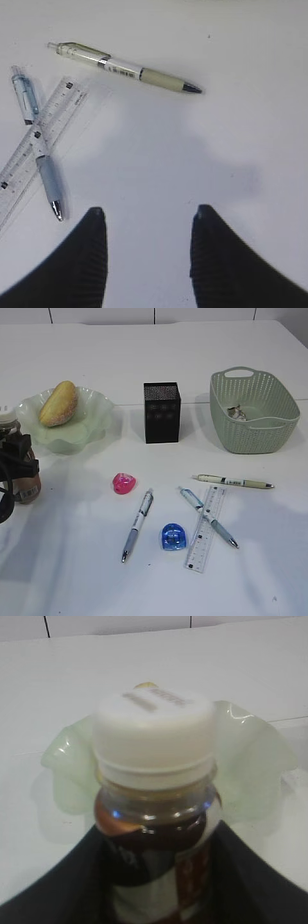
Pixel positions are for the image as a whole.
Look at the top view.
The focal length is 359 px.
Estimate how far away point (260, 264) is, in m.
0.08
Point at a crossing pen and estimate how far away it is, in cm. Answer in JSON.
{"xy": [37, 151], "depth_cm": 30.1}
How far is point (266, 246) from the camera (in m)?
0.27
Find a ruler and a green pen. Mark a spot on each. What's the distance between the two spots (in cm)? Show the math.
Ruler: pixel (24, 165), depth: about 30.6 cm
Green pen: pixel (125, 69), depth: about 31.4 cm
Offset across the image: about 12.0 cm
Depth offset = 31.4 - 30.6 = 0.8 cm
Total distance = sqrt(offset across the image^2 + depth offset^2) = sqrt(12.0^2 + 0.8^2) = 12.0 cm
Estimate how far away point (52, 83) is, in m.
0.33
